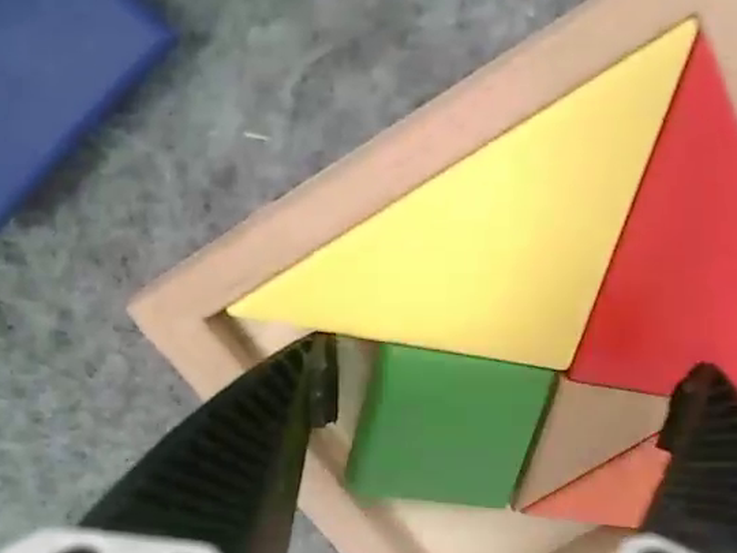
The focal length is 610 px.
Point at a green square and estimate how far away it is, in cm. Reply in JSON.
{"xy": [451, 422], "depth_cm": 13.2}
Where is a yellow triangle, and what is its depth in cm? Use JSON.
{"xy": [486, 264], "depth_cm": 12.1}
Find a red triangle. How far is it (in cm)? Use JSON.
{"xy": [699, 286], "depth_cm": 12.8}
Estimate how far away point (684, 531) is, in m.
0.080
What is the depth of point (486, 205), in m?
0.117
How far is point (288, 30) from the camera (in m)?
0.110
